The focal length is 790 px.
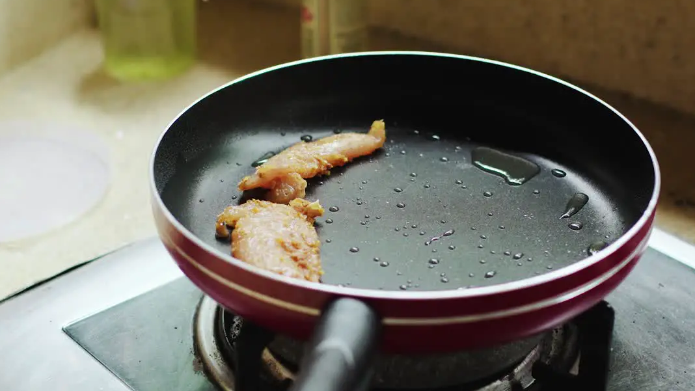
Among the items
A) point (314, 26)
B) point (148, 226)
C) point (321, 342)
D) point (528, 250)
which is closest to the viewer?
point (321, 342)

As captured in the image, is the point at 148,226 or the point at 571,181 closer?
the point at 571,181

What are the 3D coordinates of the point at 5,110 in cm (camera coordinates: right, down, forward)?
(-46, -11, 106)

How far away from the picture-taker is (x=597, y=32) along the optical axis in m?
1.03

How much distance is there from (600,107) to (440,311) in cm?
34

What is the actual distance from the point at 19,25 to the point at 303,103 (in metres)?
0.56

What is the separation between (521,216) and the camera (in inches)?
25.9

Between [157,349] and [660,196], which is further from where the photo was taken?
[660,196]

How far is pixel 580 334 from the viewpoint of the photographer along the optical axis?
0.57 meters

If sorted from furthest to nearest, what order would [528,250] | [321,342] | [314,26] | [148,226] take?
[314,26] > [148,226] > [528,250] > [321,342]

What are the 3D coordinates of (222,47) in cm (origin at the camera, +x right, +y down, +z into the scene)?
(-20, -24, 125)

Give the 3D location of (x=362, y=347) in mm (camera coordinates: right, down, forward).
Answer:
(8, 82, 425)

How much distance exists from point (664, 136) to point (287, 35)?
0.59 metres

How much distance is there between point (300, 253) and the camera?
577 mm

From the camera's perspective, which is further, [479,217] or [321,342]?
[479,217]

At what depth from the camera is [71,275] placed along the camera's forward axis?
0.70 meters

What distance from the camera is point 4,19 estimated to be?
3.56 ft

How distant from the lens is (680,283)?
0.71 meters

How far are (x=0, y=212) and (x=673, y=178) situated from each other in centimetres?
76

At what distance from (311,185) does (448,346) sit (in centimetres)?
28

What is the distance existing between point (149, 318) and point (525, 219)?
1.06 feet

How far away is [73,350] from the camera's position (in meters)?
0.61

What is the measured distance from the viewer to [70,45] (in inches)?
48.3
